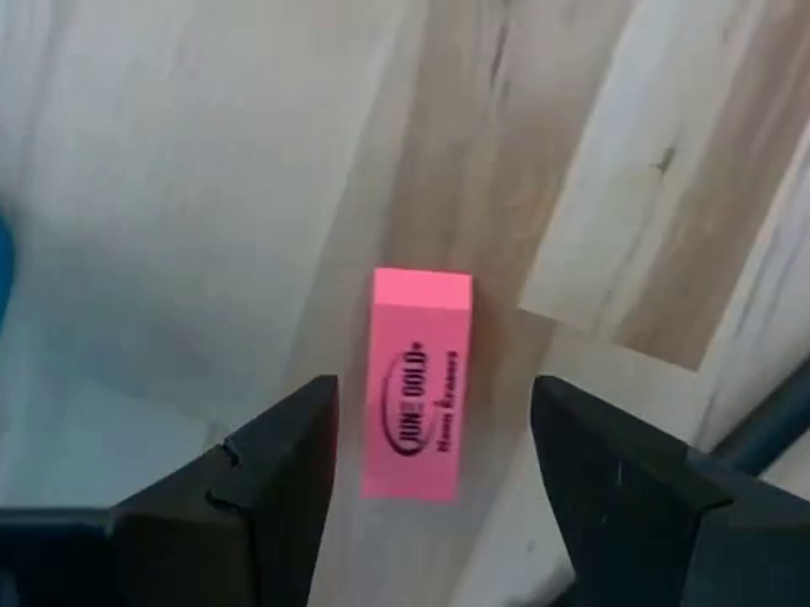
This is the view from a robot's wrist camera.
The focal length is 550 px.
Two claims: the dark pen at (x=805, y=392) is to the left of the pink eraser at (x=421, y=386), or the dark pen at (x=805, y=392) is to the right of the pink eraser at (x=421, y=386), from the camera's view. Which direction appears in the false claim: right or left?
left
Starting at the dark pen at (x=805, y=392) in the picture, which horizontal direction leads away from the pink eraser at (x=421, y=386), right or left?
right
